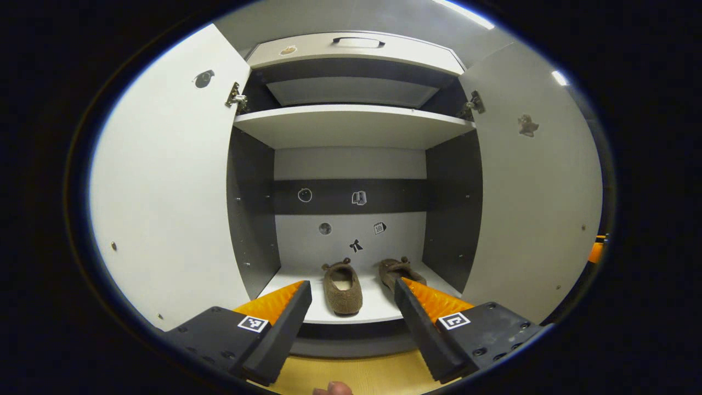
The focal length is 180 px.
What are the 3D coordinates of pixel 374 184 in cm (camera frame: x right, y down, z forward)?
(8.0, -5.6, 55.6)

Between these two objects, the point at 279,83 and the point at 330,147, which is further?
the point at 330,147

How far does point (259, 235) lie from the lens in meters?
0.40

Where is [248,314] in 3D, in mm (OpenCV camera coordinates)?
(-65, 83, 75)

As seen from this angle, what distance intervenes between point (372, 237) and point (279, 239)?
12.20 inches

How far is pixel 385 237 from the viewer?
0.57 metres

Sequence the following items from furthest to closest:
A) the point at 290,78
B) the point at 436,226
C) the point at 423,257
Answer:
the point at 423,257
the point at 436,226
the point at 290,78

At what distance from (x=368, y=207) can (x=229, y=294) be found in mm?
470

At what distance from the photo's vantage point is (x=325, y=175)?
0.54 meters

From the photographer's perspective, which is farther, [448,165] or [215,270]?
[448,165]

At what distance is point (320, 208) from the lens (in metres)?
0.55

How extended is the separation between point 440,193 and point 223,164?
1.747 ft

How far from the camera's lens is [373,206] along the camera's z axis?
0.56m

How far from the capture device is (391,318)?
28.5 cm

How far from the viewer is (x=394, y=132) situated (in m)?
0.38

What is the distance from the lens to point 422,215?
22.48 inches

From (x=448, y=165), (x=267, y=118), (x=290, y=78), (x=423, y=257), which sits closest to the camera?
(x=267, y=118)

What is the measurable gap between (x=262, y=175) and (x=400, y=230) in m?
0.47

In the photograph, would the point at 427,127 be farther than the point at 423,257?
No

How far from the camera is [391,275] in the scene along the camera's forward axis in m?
0.39

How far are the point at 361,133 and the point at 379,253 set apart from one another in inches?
17.08

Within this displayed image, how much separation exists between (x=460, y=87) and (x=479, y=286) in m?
0.50

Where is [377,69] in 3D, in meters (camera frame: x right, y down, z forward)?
(0.064, -0.345, 0.298)
